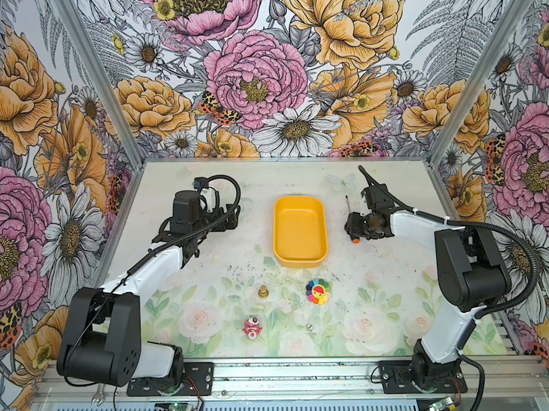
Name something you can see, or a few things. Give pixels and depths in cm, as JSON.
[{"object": "multicolour round toy", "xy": [318, 292], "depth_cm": 88.5}, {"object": "pink white small toy", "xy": [251, 328], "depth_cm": 78.8}]
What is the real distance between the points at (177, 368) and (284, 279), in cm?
36.5
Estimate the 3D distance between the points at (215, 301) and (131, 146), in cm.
69.0
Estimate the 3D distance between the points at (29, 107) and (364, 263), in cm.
97.6
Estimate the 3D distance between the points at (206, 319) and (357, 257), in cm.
48.1
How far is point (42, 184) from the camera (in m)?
0.759
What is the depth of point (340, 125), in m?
1.158
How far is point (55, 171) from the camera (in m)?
0.804
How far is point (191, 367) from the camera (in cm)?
76.5
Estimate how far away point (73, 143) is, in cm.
87.7
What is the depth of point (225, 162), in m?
1.256
